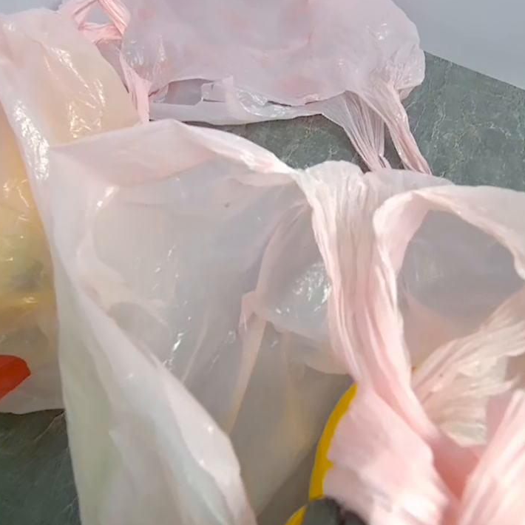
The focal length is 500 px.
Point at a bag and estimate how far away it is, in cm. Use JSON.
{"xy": [240, 37], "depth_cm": 53.7}
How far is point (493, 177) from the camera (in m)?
0.47
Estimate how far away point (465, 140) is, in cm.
49.9
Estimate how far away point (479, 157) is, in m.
0.48
